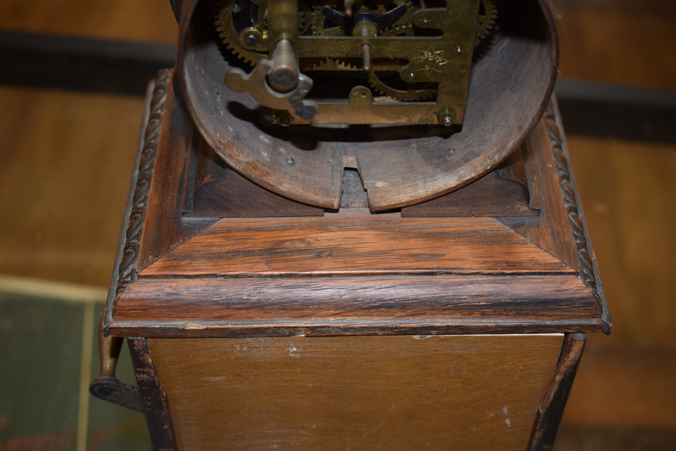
For this image, determine the depth of the brass gear at (399,92). Roughly is fine. Reply in plain English.
The camera is 19 inches from the brass gear at (399,92).
Can you tell how far the brass lever at (108,376) is from the camera? Roughly is fine. Reply in plain English.
It's about 20 inches away.
Need depth of the carved molding at (142,184) from the camera. Roughly is fine. Reply in plain English.
Maybe 21 inches.
